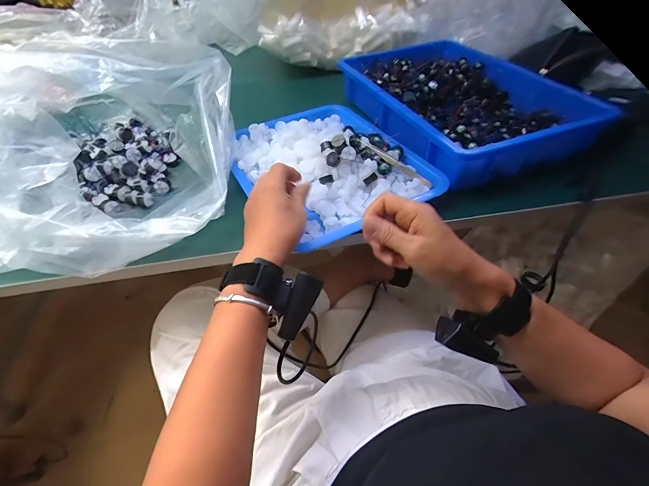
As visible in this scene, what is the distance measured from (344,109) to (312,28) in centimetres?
25.6

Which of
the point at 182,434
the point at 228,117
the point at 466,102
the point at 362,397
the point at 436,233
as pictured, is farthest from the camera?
the point at 466,102

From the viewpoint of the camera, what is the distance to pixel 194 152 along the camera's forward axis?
51.4 cm

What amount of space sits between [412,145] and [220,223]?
307 millimetres

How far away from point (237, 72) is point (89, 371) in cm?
110.9

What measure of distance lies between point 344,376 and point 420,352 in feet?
0.405

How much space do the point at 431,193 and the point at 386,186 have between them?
2.40 inches

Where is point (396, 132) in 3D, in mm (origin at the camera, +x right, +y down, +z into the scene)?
(116, -176, 513)

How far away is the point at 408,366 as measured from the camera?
1.571 ft

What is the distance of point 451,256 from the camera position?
1.017 feet

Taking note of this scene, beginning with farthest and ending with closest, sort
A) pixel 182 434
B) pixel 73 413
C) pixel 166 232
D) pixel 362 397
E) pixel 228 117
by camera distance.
pixel 73 413
pixel 228 117
pixel 362 397
pixel 166 232
pixel 182 434

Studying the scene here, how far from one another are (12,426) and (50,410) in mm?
91

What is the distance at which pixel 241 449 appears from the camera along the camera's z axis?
0.781ft

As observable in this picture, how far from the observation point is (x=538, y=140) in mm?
447

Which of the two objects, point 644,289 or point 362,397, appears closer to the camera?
point 362,397

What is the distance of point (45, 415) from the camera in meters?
1.001

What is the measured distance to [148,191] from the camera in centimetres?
49.7

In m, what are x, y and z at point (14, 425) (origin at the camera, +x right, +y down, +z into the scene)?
(-0.908, 0.534, 0.940)

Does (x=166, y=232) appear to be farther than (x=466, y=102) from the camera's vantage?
No

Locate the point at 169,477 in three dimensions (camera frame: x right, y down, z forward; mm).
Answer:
(-99, 150, 205)

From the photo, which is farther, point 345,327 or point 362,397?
point 345,327

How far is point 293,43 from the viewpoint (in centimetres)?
72.1

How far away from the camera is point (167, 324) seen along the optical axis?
47.5cm
